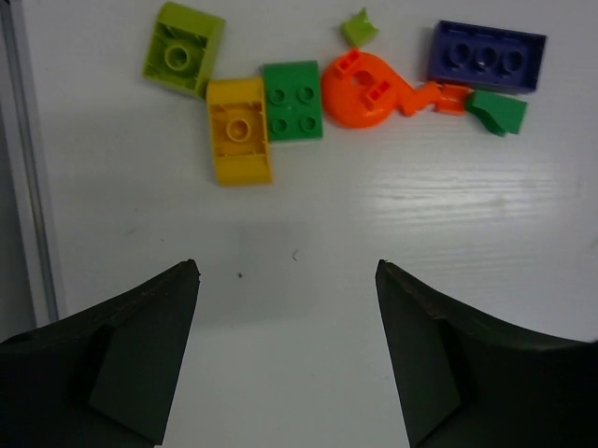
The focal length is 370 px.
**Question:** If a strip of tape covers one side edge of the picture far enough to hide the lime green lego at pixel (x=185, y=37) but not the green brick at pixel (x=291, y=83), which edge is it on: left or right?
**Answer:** left

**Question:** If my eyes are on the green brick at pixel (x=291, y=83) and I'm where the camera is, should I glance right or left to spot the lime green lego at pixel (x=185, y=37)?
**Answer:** left

